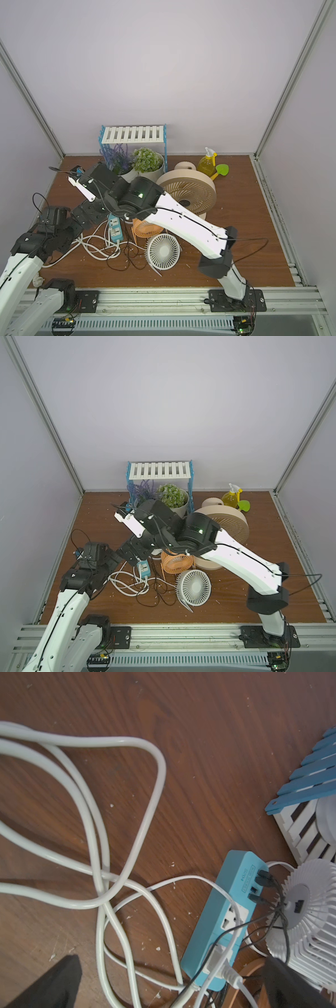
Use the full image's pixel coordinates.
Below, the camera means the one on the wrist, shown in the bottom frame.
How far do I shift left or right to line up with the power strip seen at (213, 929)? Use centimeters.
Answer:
5.1 centimeters right
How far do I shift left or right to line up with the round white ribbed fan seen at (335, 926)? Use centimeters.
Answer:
15.5 centimeters right
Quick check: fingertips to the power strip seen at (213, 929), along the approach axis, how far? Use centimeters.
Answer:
9.2 centimeters
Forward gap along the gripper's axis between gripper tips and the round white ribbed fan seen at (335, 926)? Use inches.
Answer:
2.5 inches
